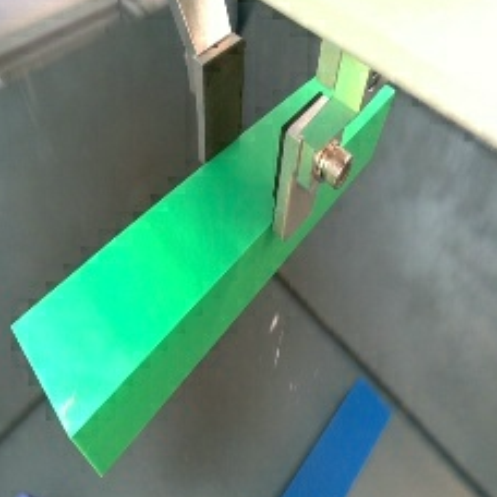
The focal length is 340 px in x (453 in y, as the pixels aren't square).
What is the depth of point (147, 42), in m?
0.383
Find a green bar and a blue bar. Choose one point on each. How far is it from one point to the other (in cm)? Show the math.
Green bar: pixel (110, 343), depth: about 12.7 cm
Blue bar: pixel (321, 485), depth: about 28.2 cm
Offset in the image plane: about 17.1 cm
Depth offset = 28.2 - 12.7 = 15.5 cm
Distance = sqrt(offset in the image plane^2 + depth offset^2) = sqrt(17.1^2 + 15.5^2) = 23.1 cm
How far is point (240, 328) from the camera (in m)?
0.386
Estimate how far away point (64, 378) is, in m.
0.120
